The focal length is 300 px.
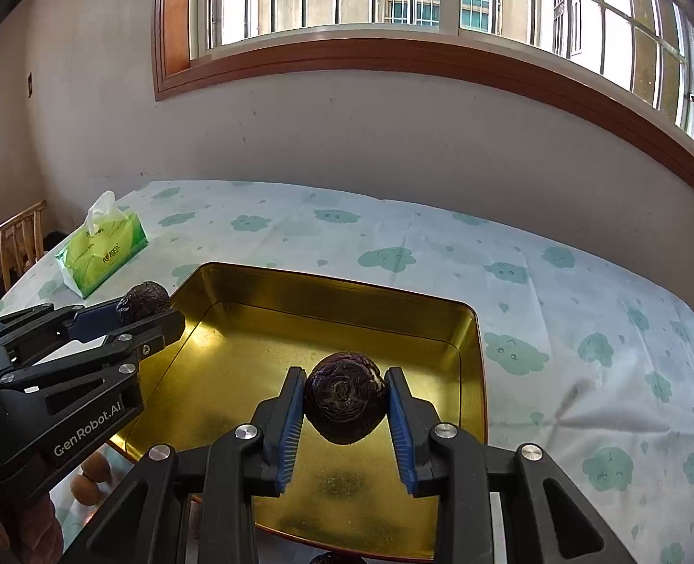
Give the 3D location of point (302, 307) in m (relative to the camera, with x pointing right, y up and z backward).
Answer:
(-0.039, -0.023, -0.256)

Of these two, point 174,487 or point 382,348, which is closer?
point 174,487

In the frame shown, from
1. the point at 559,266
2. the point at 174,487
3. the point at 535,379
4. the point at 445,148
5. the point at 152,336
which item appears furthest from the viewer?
the point at 445,148

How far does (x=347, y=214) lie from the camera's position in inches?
16.73

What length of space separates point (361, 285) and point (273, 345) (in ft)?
0.29

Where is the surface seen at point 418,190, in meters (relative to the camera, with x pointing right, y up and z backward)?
(0.141, 0.183, -0.554)

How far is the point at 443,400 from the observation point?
200mm

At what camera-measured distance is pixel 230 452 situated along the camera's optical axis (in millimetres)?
61

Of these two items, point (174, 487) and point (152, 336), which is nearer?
point (174, 487)

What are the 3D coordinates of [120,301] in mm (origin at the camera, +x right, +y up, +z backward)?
(-132, -9, -134)

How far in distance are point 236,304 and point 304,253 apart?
0.359 ft

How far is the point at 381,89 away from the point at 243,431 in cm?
56.7

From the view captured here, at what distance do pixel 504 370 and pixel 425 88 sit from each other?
47.5 centimetres

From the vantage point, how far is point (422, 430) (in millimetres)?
73

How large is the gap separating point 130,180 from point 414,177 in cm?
102.5

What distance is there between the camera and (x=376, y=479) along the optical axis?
0.509ft

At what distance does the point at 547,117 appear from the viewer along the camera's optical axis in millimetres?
369

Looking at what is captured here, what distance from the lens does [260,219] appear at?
41.5 cm

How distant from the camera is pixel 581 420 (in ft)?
0.56

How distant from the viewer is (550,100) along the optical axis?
34.5 centimetres

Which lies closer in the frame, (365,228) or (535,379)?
(535,379)

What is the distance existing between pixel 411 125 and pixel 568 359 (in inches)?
18.17

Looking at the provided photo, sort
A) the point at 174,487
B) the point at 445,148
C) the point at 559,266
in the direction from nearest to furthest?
the point at 174,487
the point at 559,266
the point at 445,148
